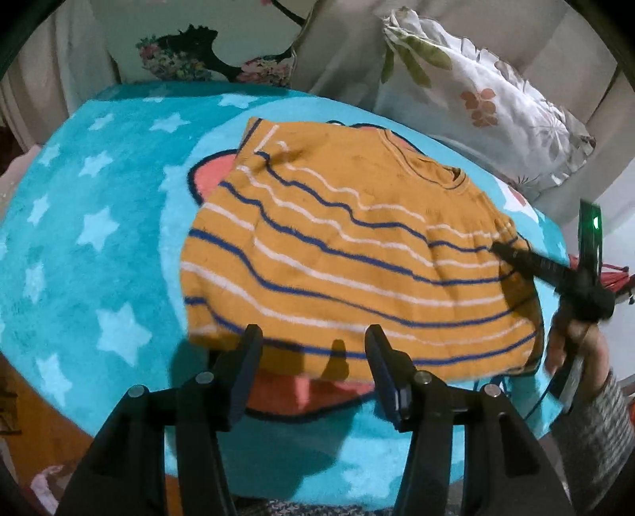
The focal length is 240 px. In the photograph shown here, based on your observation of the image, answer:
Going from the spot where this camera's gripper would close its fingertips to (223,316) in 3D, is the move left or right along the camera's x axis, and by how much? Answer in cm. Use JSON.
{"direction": "left", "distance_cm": 5.4}

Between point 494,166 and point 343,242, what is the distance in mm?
400

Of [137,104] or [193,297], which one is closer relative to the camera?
[193,297]

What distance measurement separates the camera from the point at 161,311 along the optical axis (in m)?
0.165

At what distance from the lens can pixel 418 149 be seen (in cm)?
32.3

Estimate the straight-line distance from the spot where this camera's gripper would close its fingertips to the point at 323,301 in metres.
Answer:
0.041

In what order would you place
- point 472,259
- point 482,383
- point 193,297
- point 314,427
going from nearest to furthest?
point 193,297 → point 314,427 → point 482,383 → point 472,259

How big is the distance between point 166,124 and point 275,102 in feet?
0.522

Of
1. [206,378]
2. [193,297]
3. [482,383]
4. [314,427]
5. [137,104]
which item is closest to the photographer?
[206,378]

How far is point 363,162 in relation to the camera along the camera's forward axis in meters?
0.237

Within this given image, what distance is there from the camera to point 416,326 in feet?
0.590

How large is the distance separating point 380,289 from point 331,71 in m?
0.381

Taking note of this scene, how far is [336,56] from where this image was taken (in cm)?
28.9

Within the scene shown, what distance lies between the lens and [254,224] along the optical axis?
16.3 centimetres

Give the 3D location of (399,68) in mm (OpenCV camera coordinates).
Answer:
(127, -295, 260)

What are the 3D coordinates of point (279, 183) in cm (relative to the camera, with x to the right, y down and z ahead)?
(-2.9, -6.7, 19.0)

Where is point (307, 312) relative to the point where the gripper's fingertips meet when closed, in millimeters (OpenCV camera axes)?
(-5, -2, 32)

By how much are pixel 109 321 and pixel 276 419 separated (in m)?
0.161

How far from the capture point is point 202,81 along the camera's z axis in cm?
27.7

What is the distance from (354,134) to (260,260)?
7.90 inches

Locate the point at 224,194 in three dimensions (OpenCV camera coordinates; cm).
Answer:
(-6.3, -4.9, 15.7)

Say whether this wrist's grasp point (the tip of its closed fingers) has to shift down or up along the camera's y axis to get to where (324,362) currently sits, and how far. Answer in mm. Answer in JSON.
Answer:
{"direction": "down", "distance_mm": 30}

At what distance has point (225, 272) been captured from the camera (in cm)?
14.0

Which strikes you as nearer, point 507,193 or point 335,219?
point 335,219

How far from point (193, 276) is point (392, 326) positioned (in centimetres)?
14.4

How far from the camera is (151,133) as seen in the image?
0.229 m

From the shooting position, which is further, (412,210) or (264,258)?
(412,210)
